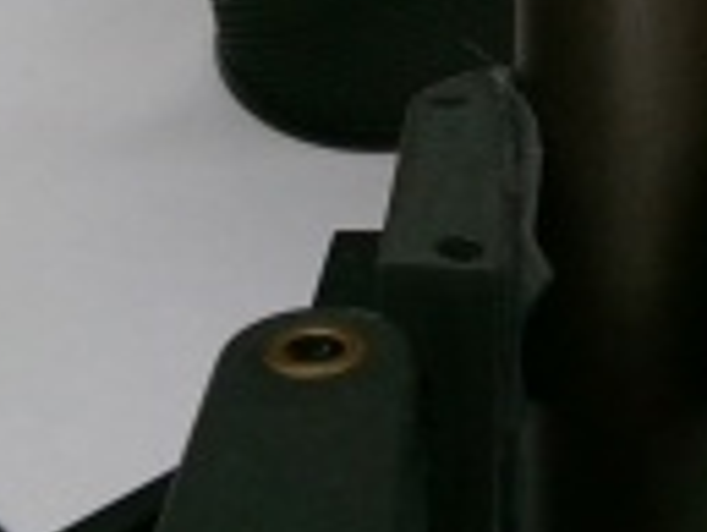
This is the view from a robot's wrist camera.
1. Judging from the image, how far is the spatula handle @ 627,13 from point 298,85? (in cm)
Looks like 18.4 centimeters.
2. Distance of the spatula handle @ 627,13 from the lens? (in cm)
8.0 centimeters or so.
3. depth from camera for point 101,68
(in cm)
Roughly 29.0 centimeters from the viewpoint.
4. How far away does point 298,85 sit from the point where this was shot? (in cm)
I'd estimate 26.1 centimeters.
